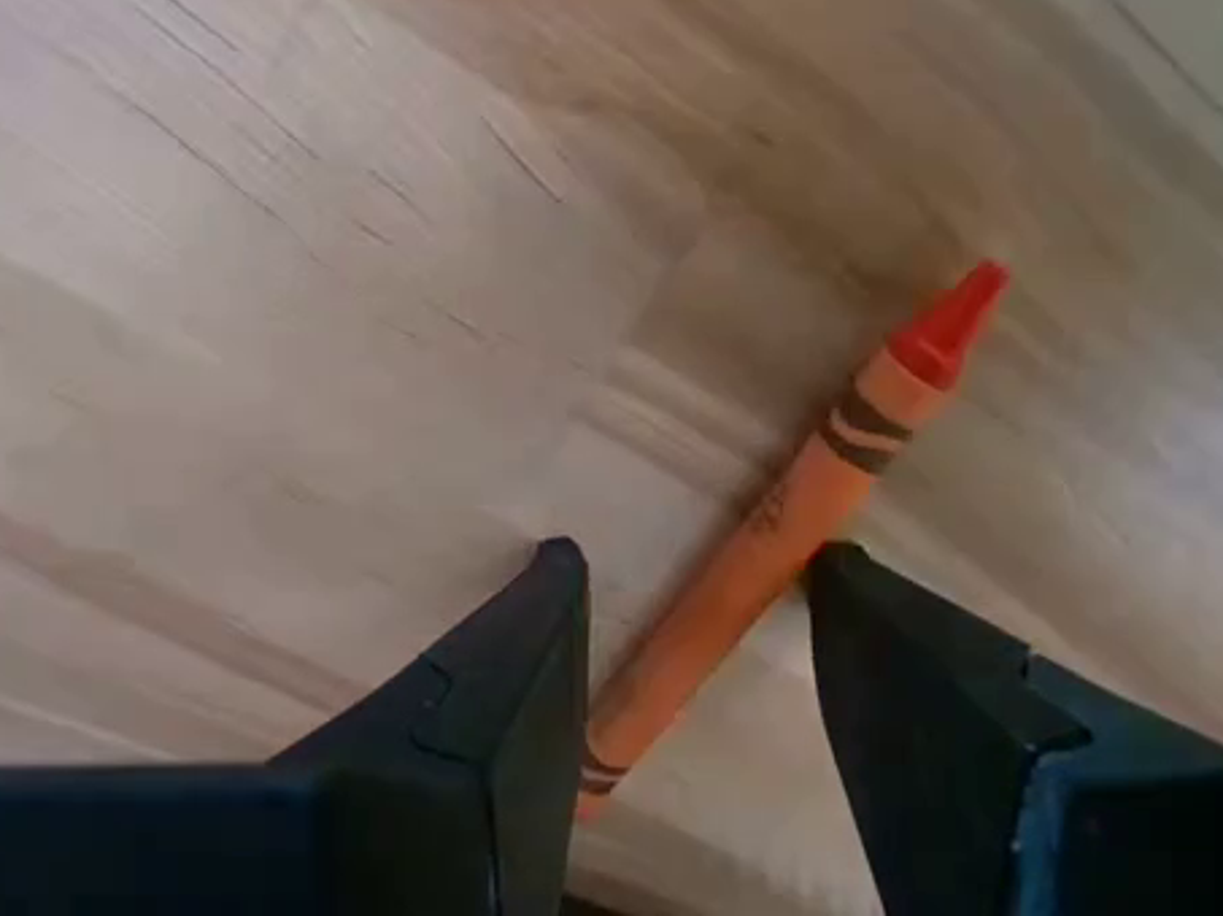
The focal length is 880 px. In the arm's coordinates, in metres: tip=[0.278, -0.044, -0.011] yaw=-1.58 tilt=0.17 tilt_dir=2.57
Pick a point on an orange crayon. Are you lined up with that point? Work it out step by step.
Orange crayon: pixel (813, 517)
Where the gripper would land: (712, 577)
Offset right in the image ≈ 0.011 m
Offset up in the image ≈ 0.013 m
Image right, in the arm's axes = (cos(yaw), sin(yaw)) = (cos(-1.58), sin(-1.58)) = (-0.009, -1.000)
Image up, in the arm's axes = (-sin(yaw), cos(yaw)) = (1.000, -0.009)
Move = offset right × image right + offset up × image up = 0.011 × (-0.009, -1.000) + 0.013 × (1.000, -0.009) = (0.013, -0.011) m
New position = tip + move = (0.278, -0.044) + (0.013, -0.011) = (0.291, -0.055) m
Length of the move = √(0.013² + (-0.011)²) = 0.017 m
Lined up (within 0.02 m)? 0.017 < 0.02, so yes
